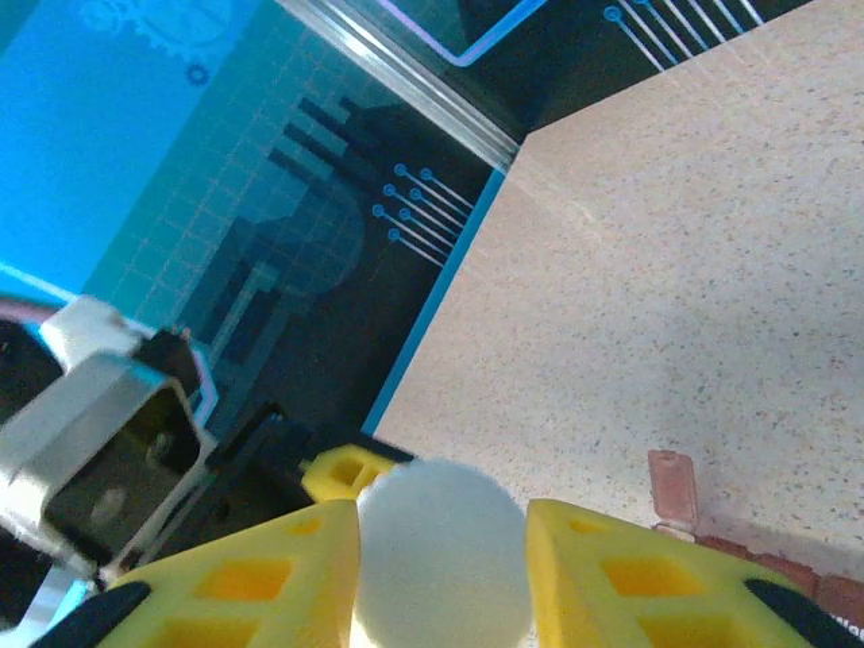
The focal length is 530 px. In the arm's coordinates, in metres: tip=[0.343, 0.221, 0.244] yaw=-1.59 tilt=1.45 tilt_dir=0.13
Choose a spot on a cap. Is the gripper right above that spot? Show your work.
Cap: at (443, 542)
Going straight down, the gripper lands at: (469, 538)
Error right in the picture ≈ -0.004 m
Error up in the picture ≈ 0.000 m
Picture right, in the arm's axes = (cos(yaw), sin(yaw)) = (cos(-1.59), sin(-1.59)) = (-0.019, -1.000)
Picture up, in the arm's axes = (-sin(yaw), cos(yaw)) = (1.000, -0.019)
Move = error right × picture right + error up × picture up = -0.004 × (-0.019, -1.000) + 0.000 × (1.000, -0.019) = (0.000, 0.004) m
New position = tip + move = (0.343, 0.221) + (0.000, 0.004) = (0.343, 0.225) m
Distance to move = √(0.000² + 0.004²) = 0.004 m
Lined up (within 0.02 m)? 0.004 < 0.02, so yes
